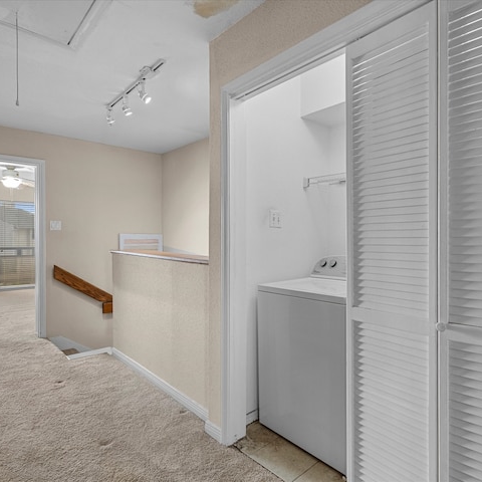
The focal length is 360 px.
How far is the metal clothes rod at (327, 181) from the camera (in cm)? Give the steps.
Opposite edges: (302, 183), (346, 177)
True size ≈ 30.5 cm
Size in pixels = √((346 − 302)² + (183 − 177)²) = 44 px
Depth = focal length × true size ÷ size in pixels = 360 × 30.5 ÷ 44 = 249.5 cm
